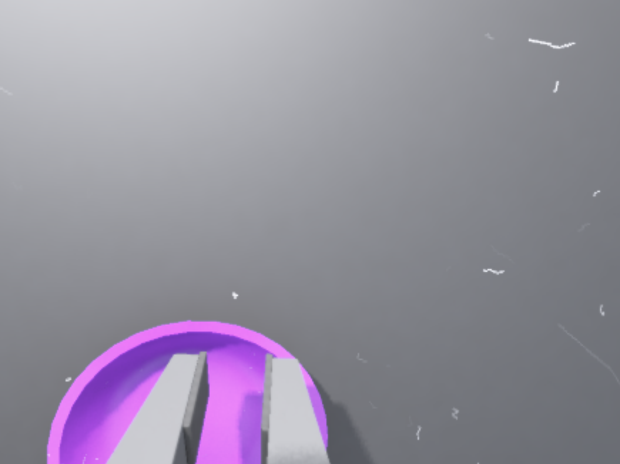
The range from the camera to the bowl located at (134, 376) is 14 cm.
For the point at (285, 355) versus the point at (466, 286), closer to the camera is the point at (285, 355).
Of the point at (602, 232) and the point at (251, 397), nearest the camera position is the point at (251, 397).
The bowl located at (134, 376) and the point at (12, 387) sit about 4 cm from each other.
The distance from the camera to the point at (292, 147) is 14 cm.
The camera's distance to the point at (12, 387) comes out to 13 cm.
